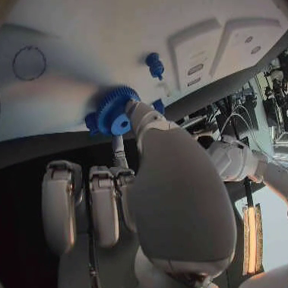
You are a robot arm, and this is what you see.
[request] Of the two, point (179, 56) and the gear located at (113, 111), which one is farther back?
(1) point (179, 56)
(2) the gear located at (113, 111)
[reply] (2) the gear located at (113, 111)
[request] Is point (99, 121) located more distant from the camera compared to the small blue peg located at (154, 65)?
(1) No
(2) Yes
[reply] (2) Yes
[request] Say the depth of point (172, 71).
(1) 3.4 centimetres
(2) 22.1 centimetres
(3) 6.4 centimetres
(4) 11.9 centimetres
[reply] (4) 11.9 centimetres
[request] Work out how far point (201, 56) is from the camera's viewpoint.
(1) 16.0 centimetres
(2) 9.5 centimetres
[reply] (2) 9.5 centimetres
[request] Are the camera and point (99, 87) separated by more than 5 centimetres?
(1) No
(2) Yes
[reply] (2) Yes
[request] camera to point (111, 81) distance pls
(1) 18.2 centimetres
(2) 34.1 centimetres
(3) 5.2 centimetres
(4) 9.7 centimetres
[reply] (4) 9.7 centimetres
